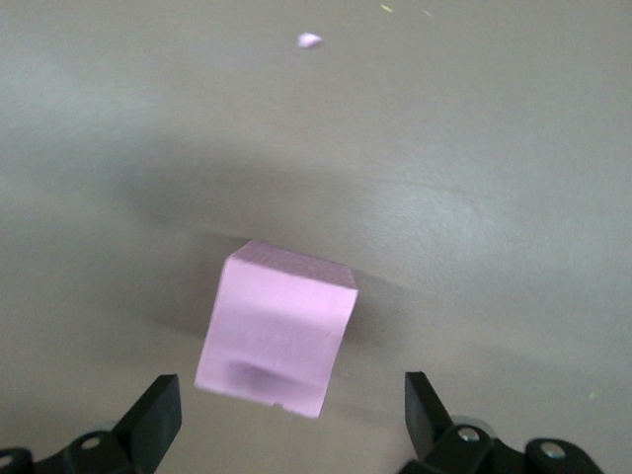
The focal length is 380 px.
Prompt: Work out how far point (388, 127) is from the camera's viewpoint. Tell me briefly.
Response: Roughly 0.22 m.

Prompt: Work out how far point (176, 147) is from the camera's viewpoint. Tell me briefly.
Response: Roughly 0.22 m.

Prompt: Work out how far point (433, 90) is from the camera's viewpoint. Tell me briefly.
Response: Roughly 0.21 m.

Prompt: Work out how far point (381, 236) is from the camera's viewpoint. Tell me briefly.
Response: Roughly 0.22 m.

